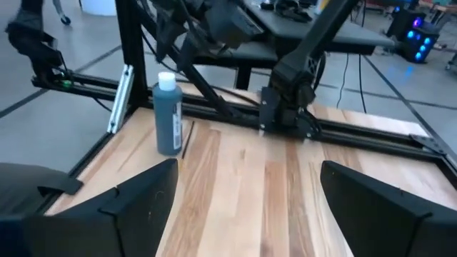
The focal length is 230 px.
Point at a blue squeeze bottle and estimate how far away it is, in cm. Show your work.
Pixel: (167, 92)
Edges: (155, 113), (181, 113)
Span in the image = 181 − 155 = 26 px
Physical span ≈ 4.5 cm
Distance = focal length × physical span ÷ span in the image = 230 × 4.5 ÷ 26 = 39.8 cm
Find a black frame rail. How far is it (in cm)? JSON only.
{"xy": [411, 146], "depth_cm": 56.9}
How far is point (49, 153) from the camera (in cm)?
143.0
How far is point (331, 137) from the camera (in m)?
0.553
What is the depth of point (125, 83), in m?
0.512
